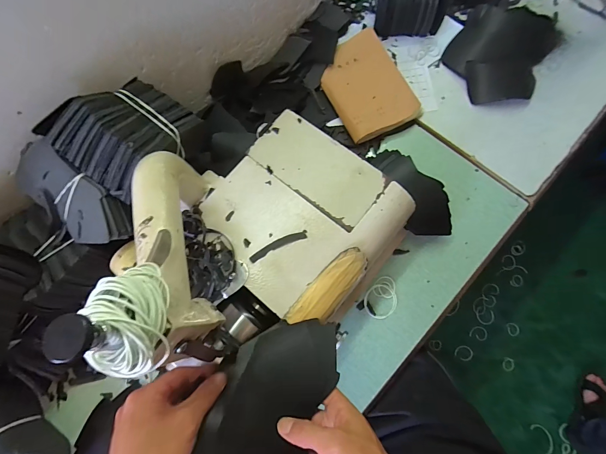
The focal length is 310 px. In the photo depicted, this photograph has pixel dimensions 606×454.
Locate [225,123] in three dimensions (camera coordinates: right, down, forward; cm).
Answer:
(-12.8, -17.4, 52.2)

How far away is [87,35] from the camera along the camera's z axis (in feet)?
1.217

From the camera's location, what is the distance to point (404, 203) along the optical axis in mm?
391

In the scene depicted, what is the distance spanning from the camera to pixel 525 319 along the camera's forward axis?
1223 millimetres

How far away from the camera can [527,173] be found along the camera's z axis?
0.542 meters

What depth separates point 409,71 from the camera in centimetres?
60.5

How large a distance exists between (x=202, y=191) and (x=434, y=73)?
50.9 centimetres

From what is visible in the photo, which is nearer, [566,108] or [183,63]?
[183,63]

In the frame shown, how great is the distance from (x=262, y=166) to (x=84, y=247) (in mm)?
243

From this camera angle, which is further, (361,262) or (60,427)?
(60,427)

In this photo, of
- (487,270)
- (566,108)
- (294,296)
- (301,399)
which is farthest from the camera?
(487,270)

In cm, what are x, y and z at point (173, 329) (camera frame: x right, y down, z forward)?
(-9.0, 7.2, 21.9)

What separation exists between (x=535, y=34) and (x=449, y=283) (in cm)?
53.7

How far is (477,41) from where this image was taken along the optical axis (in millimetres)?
622

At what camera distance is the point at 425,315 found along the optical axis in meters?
0.484

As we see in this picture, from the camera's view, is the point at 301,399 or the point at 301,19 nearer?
the point at 301,399

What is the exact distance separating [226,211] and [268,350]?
180 mm

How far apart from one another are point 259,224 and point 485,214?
0.392 metres

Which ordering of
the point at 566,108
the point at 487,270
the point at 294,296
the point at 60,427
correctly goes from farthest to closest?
the point at 487,270 → the point at 566,108 → the point at 60,427 → the point at 294,296

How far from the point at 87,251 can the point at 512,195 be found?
0.656m

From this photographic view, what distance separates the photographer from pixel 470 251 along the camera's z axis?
1.655 ft

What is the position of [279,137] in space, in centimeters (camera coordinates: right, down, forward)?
(-3.1, -12.4, 42.9)

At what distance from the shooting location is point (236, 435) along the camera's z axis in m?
0.289
